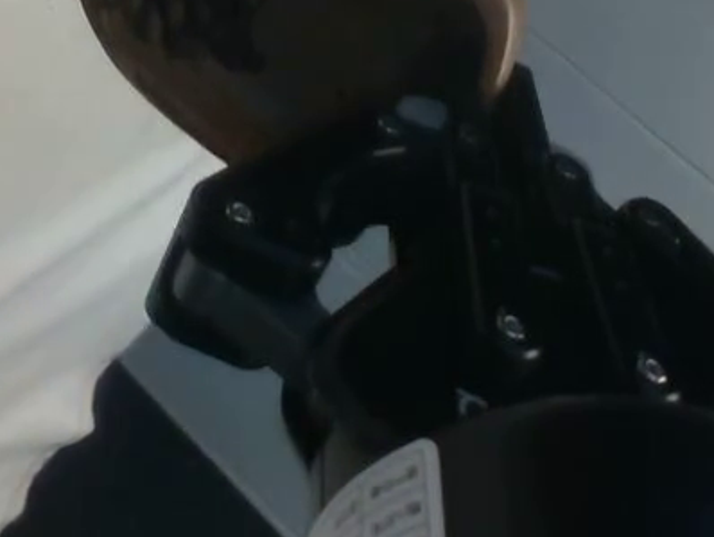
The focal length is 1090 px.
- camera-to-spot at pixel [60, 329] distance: 2.5 feet
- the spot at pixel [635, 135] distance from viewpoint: 4.2 feet
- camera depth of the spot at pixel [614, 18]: 4.1 feet
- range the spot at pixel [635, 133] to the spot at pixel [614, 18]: 0.4 feet
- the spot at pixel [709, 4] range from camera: 3.9 feet
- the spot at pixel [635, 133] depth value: 4.2 feet
